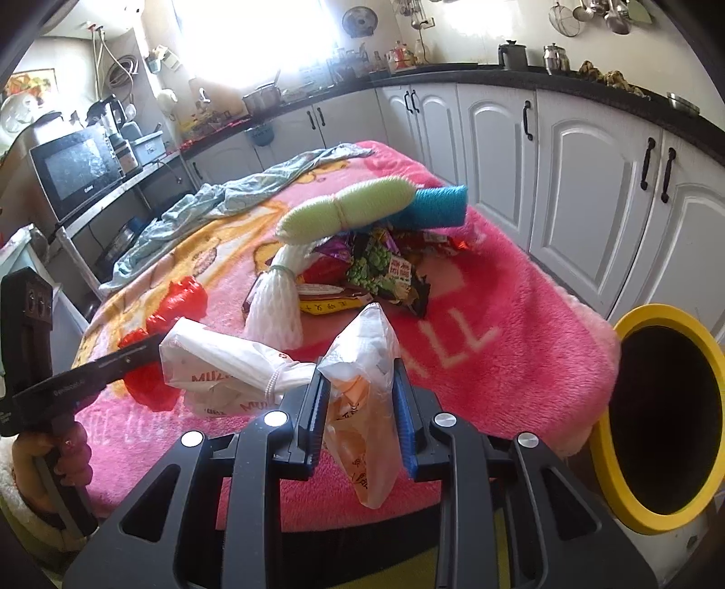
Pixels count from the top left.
Prompt: Need depth of point 514,247 from the camera.
Response: 25.5 cm

Prompt: Which one is farther, camera-wise: point 168,199 or point 567,284?
Response: point 168,199

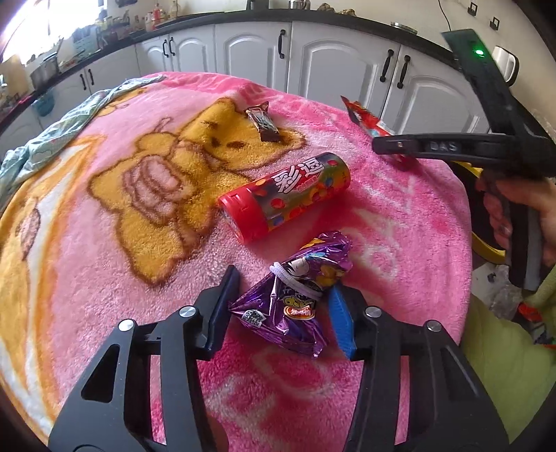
Prompt: Need depth of point 149,334 from the camera.
Response: 6.5 cm

Prompt: Which one is farther, camera-wise: point 200,354 or point 407,206?
Response: point 407,206

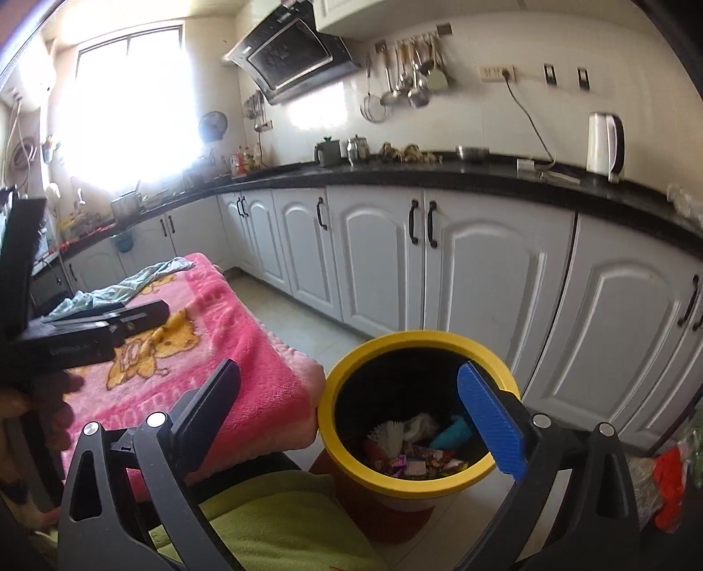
Prompt: Need depth of point 295,230 from the camera.
Response: 117.4 cm

Prompt: Which one is farther, camera-wise: point 224,260 or point 422,403?
Response: point 224,260

